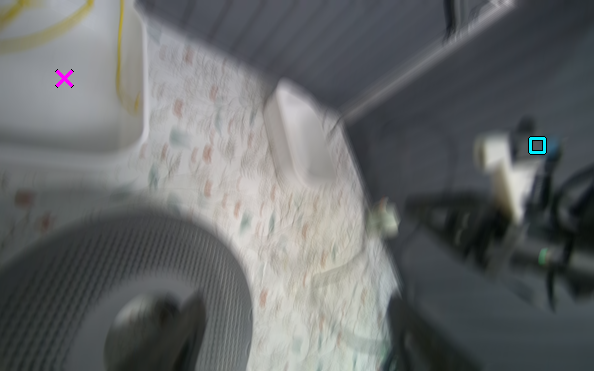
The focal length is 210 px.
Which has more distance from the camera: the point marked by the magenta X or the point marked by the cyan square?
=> the point marked by the magenta X
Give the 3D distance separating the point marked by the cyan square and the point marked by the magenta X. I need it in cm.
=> 51.5cm
